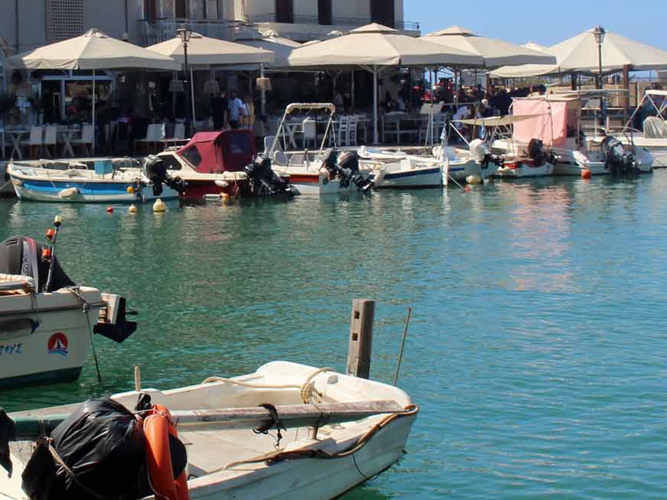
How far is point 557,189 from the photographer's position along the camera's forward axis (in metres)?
39.9

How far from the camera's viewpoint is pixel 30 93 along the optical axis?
42.8 meters

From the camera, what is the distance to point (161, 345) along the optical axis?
17.3m

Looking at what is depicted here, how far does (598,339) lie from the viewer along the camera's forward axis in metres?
17.8

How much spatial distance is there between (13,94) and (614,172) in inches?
688

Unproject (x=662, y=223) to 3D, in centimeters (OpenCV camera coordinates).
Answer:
(651, -56, 3091)

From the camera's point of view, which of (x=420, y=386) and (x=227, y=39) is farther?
(x=227, y=39)

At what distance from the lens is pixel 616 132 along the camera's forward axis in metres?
50.7

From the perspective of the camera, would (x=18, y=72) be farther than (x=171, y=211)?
Yes

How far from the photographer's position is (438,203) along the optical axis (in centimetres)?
3632

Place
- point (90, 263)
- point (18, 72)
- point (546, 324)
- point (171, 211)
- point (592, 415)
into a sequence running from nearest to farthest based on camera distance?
1. point (592, 415)
2. point (546, 324)
3. point (90, 263)
4. point (171, 211)
5. point (18, 72)

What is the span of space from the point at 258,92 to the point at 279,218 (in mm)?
19200

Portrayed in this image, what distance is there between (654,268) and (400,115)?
24.3 metres

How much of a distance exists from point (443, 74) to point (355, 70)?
17567 millimetres

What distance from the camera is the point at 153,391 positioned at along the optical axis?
1105 cm

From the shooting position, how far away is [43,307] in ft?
48.2

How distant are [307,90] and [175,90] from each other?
24.9ft

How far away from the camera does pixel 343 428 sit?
1121 cm

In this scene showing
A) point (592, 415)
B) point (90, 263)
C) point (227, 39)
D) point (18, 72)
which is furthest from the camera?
point (227, 39)

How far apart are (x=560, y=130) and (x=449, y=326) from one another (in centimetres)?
2647

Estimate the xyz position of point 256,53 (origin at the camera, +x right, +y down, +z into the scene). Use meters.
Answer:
(-2.23, -5.72, 43.44)

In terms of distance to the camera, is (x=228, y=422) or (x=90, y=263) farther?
(x=90, y=263)

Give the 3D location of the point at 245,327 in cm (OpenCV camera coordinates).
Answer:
(-108, 95, 1841)
